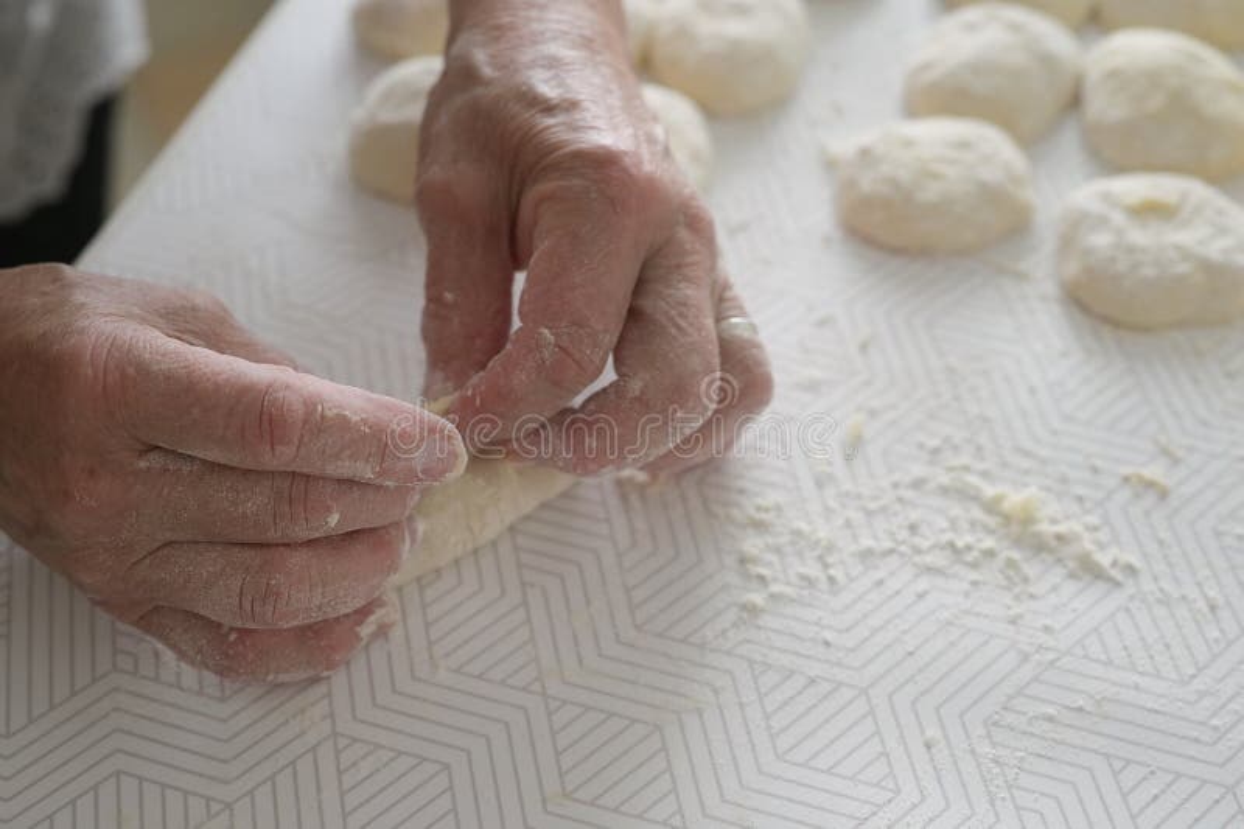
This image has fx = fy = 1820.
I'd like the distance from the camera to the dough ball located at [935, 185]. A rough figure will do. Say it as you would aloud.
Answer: fifty-nine centimetres
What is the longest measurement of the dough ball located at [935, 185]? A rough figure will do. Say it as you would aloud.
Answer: six centimetres
